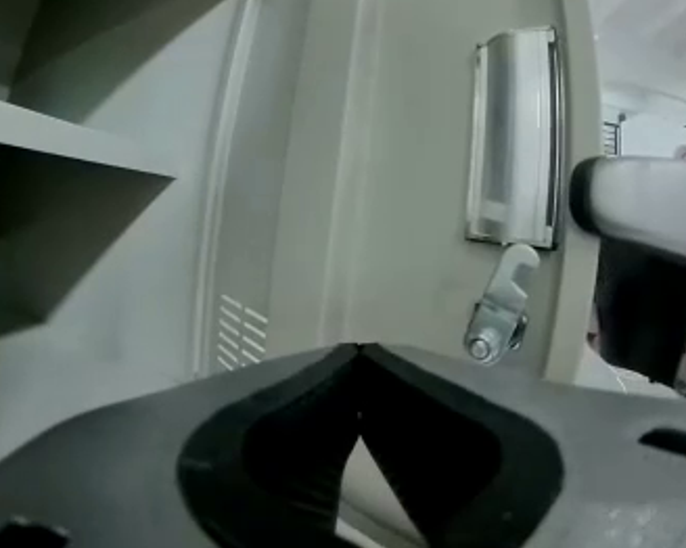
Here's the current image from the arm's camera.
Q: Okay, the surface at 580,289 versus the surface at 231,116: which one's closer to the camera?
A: The surface at 580,289.
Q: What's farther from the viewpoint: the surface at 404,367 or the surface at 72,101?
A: The surface at 72,101.
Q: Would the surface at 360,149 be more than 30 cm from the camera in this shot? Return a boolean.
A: False
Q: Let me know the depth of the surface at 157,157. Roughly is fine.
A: Roughly 24 cm.
